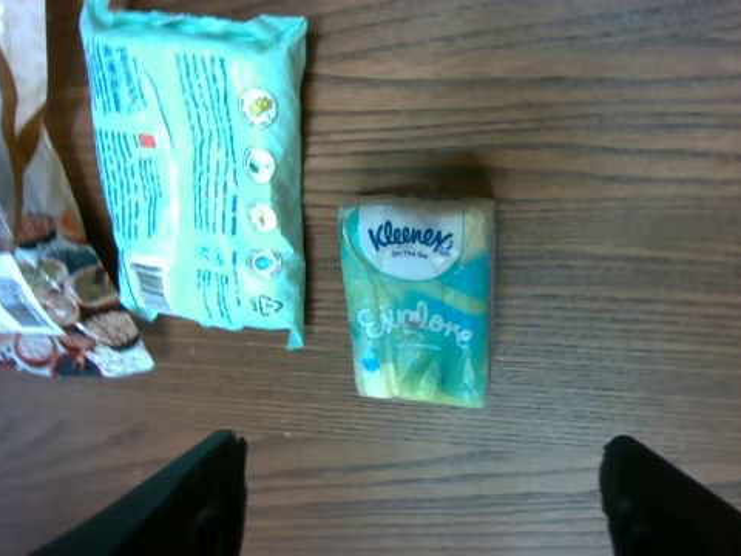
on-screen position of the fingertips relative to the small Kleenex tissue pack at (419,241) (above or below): below
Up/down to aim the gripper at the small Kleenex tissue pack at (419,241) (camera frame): up
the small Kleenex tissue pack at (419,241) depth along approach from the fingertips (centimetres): 8.4
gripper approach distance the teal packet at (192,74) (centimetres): 10.1
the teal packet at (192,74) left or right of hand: left
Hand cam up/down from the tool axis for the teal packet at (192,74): up
